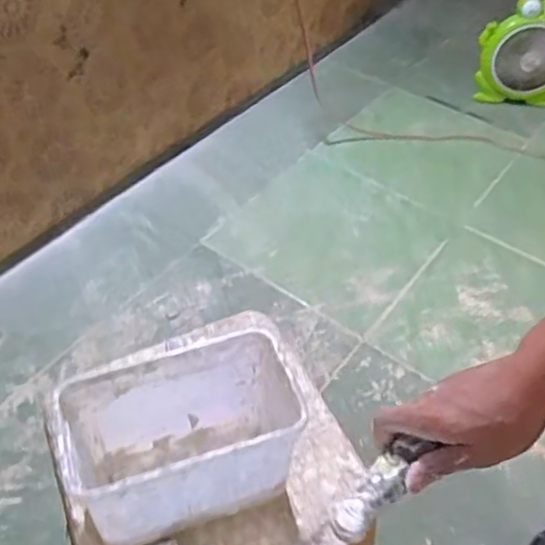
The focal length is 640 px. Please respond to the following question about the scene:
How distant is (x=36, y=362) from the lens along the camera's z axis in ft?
3.735

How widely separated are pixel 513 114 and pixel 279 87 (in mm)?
641

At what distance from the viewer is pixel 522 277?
1.313 m

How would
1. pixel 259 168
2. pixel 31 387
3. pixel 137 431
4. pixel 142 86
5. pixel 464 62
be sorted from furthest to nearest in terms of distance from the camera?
pixel 464 62, pixel 259 168, pixel 142 86, pixel 31 387, pixel 137 431

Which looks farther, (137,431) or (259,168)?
(259,168)

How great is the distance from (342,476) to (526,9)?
1.439m

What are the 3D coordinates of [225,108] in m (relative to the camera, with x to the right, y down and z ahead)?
(-0.121, -0.426, 1.627)

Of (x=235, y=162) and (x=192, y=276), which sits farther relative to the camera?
(x=235, y=162)

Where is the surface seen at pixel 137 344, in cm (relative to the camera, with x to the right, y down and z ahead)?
(-25.0, 13.1, 118.8)

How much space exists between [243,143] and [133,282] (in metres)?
0.527

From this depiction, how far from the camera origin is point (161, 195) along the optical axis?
4.743ft

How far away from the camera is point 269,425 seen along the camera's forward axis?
64.1 centimetres

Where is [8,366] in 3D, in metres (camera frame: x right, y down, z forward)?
(-0.465, 0.165, 1.123)

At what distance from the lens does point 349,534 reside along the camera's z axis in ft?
1.604

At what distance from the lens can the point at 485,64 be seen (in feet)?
5.659

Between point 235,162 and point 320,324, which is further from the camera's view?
point 235,162

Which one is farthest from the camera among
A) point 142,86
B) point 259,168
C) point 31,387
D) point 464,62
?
point 464,62

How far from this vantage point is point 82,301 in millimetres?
1252

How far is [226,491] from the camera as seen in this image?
1.862 ft

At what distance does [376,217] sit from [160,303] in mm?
523

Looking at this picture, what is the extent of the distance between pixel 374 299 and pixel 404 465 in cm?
78.0

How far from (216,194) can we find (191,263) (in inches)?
9.02

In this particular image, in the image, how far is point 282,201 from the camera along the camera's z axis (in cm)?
147.0
